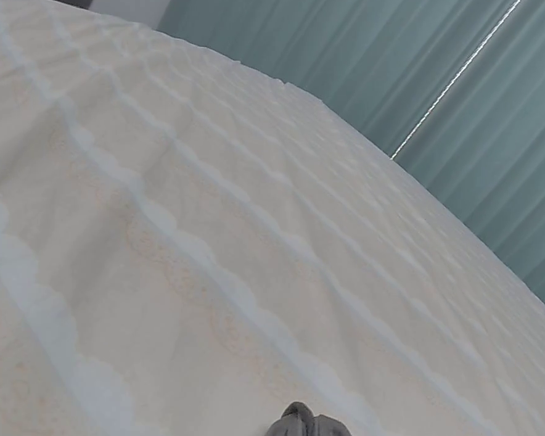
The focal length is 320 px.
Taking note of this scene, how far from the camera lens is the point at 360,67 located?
1292 millimetres

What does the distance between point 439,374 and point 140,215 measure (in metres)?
0.216

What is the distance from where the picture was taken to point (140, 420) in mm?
85

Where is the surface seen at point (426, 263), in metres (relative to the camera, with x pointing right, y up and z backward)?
(0.188, -0.052, -0.361)

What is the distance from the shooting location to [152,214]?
166mm

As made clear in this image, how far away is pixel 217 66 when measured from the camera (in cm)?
58.8

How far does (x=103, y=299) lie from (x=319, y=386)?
9.9cm

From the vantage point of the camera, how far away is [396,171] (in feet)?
2.788

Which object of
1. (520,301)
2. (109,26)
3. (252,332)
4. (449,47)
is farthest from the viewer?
(449,47)

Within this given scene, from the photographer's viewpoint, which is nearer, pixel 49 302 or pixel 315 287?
pixel 49 302

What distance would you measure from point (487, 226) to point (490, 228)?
0.044 feet

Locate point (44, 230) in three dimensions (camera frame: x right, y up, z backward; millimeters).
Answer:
(-95, -3, -119)

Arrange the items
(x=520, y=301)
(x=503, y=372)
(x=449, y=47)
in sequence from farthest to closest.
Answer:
1. (x=449, y=47)
2. (x=520, y=301)
3. (x=503, y=372)

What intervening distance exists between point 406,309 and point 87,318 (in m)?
0.223

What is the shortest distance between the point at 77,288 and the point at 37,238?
28 mm

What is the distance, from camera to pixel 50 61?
24.0 cm

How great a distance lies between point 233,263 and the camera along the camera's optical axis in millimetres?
170

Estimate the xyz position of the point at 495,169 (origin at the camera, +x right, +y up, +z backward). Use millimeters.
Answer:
(871, 213, -1096)

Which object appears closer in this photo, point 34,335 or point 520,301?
point 34,335

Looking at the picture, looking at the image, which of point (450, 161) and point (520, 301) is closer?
point (520, 301)

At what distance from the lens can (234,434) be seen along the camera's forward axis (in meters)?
0.096

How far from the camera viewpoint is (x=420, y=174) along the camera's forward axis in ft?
4.103

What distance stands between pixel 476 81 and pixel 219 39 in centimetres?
128.4
